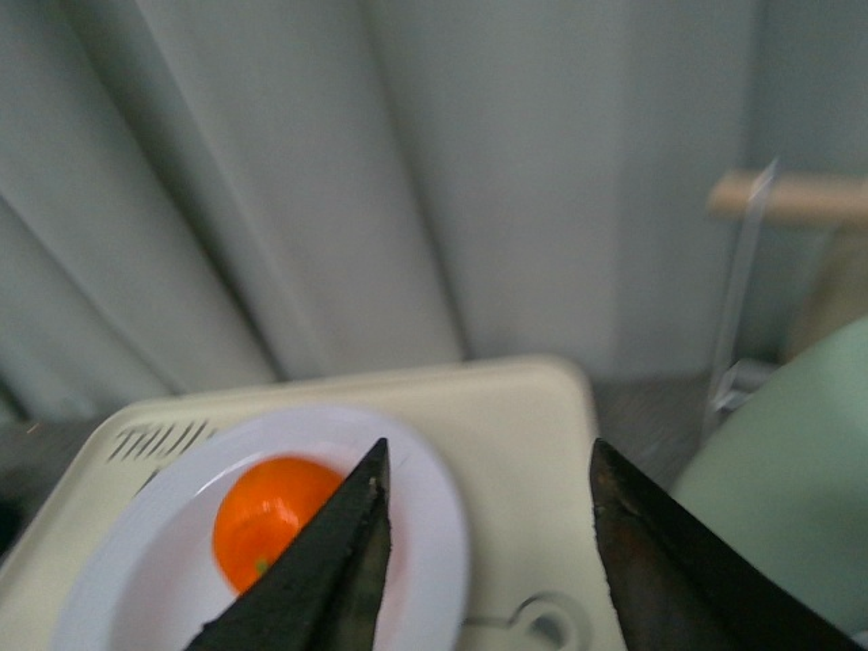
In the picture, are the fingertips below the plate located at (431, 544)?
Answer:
no
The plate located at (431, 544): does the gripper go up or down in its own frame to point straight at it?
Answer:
down
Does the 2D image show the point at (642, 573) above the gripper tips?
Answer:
no
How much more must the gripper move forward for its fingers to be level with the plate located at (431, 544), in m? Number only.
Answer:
0.115
